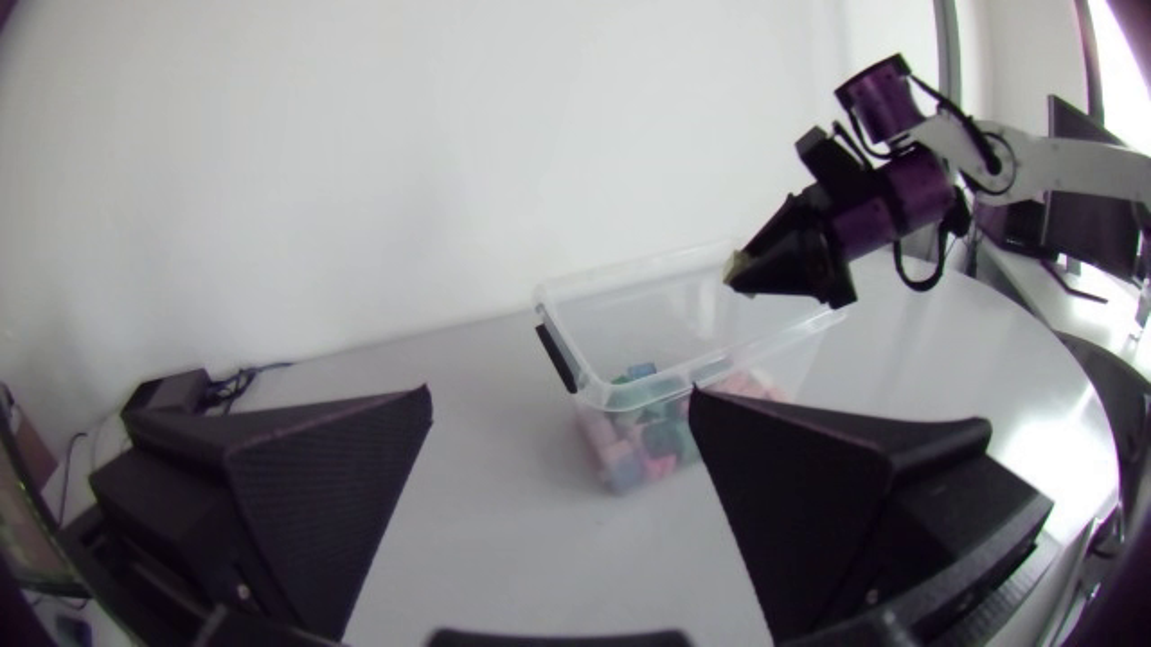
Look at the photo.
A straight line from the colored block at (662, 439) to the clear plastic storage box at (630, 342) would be 150 mm long.
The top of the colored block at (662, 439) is 98 mm above the table.
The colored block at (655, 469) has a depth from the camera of 372 mm.
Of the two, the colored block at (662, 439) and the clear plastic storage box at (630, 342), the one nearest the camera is the colored block.
